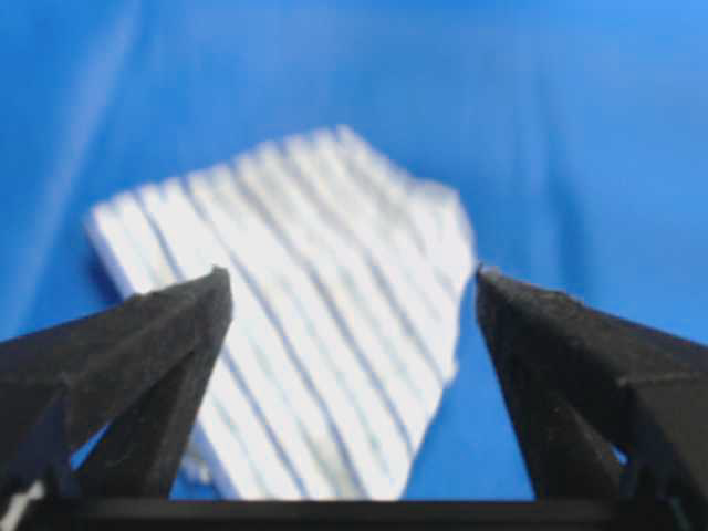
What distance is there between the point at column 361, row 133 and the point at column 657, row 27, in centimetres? 23.6 cm
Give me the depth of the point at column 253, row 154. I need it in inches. 16.5 in
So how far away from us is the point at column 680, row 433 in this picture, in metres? 0.087 m
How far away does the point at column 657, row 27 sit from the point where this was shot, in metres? 0.492 m
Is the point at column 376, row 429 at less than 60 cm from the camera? yes
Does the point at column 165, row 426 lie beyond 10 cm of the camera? yes
